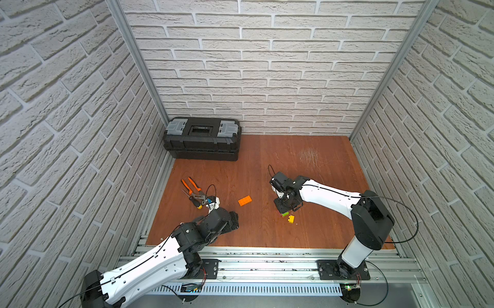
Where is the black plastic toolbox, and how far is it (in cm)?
(203, 138), 98.4 cm
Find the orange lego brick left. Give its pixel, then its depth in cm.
(247, 199), 94.3 cm
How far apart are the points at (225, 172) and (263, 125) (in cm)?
38.9
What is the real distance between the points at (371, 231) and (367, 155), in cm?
78.7
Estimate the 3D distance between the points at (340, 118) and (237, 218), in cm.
87.2
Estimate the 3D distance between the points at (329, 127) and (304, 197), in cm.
75.5
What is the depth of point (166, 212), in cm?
91.3
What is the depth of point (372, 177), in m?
1.065
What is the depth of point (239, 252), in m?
0.823
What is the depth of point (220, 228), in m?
0.598
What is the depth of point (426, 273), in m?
0.741
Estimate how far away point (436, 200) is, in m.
0.685
